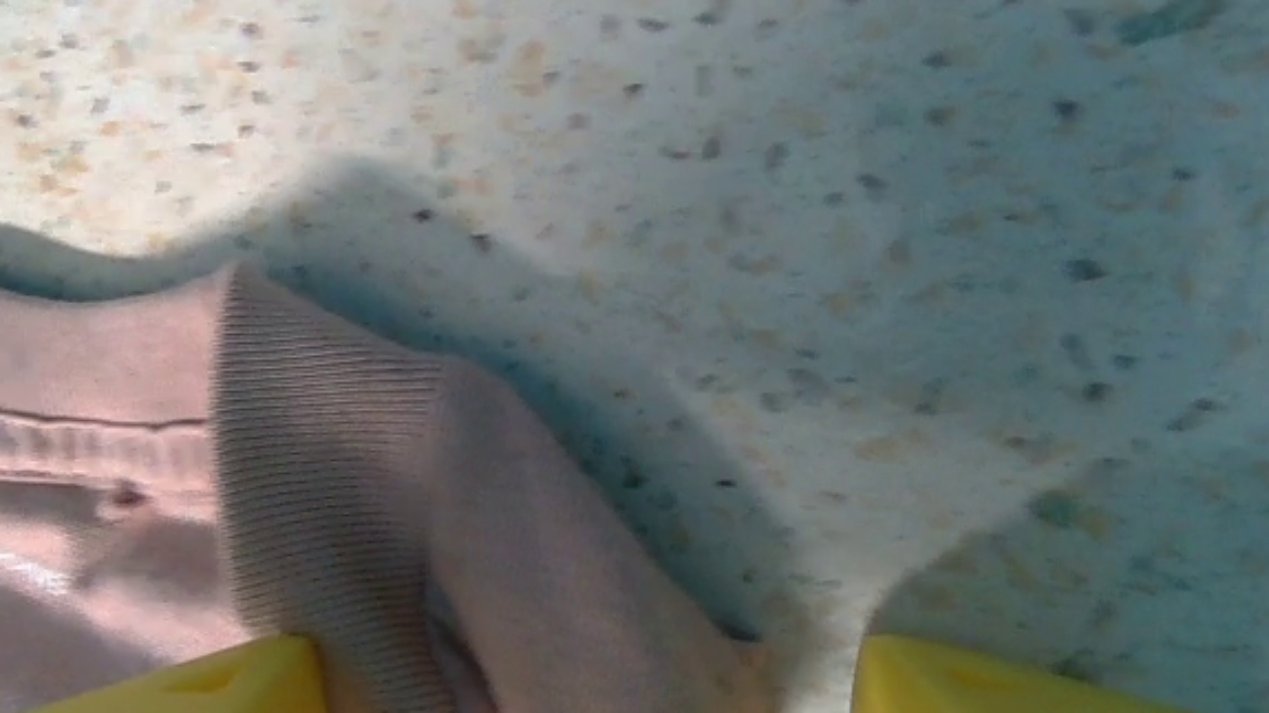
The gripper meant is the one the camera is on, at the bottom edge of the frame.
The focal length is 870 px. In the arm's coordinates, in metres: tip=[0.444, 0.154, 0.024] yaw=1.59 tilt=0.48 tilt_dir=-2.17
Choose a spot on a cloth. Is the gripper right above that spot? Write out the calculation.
Cloth: pixel (115, 491)
Going straight down, the gripper lands at: (585, 678)
Offset right in the image ≈ -0.075 m
Offset up in the image ≈ 0.009 m
Image right, in the arm's axes = (cos(yaw), sin(yaw)) = (cos(1.59), sin(1.59)) = (-0.019, 1.000)
Image up, in the arm's axes = (-sin(yaw), cos(yaw)) = (-1.000, -0.019)
Move = offset right * image right + offset up * image up = -0.075 * (-0.019, 1.000) + 0.009 * (-1.000, -0.019) = (-0.008, -0.075) m
Target = tip + move = (0.444, 0.154) + (-0.008, -0.075) = (0.436, 0.079) m
Distance to move = sqrt((-0.008)^2 + (-0.075)^2) = 0.075 m
Lined up (within 0.02 m)? 0.075 >= 0.02, so no
